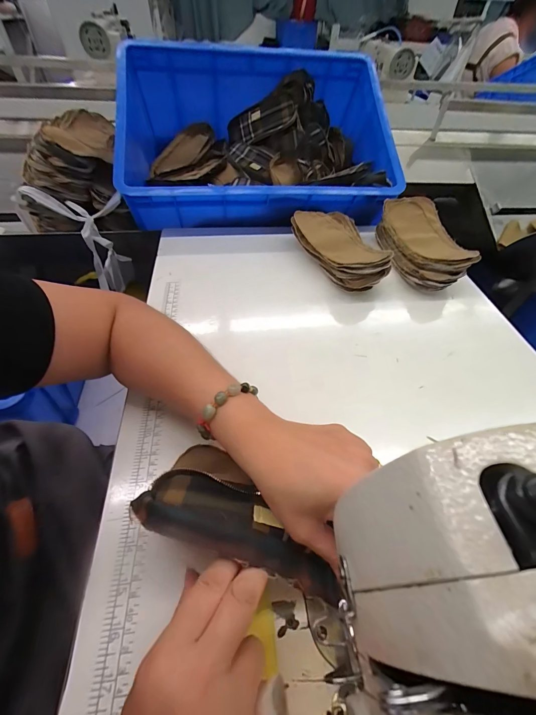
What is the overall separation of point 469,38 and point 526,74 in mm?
392

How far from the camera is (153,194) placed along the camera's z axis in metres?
0.501

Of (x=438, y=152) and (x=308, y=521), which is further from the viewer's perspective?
(x=438, y=152)

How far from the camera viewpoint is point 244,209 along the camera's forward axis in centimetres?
55.8

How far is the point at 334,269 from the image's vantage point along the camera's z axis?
0.458 m

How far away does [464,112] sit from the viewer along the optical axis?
83.7 centimetres

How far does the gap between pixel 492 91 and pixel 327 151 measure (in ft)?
3.797

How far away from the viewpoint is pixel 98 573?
232mm

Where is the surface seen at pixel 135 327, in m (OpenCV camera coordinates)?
(-0.131, -0.030, 0.290)

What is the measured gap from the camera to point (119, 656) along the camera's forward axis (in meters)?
0.204

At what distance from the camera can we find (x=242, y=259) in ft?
1.696

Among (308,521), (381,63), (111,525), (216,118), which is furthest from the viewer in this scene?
(381,63)

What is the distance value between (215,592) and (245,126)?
2.819ft

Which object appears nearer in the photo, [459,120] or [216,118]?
[216,118]

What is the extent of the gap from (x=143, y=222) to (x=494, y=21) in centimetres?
211.7

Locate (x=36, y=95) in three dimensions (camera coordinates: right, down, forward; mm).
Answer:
(-518, -587, 658)

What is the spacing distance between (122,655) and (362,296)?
18.63 inches

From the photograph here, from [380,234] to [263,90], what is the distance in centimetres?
46.7

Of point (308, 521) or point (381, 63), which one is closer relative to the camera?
point (308, 521)

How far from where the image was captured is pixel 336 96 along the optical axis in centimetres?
68.5

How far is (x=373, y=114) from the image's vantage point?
59.3 centimetres

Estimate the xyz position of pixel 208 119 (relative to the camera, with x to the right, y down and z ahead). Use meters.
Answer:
(-0.147, -0.585, 0.723)

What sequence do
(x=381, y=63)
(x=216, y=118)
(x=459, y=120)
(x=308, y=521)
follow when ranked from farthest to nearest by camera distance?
(x=381, y=63)
(x=459, y=120)
(x=216, y=118)
(x=308, y=521)
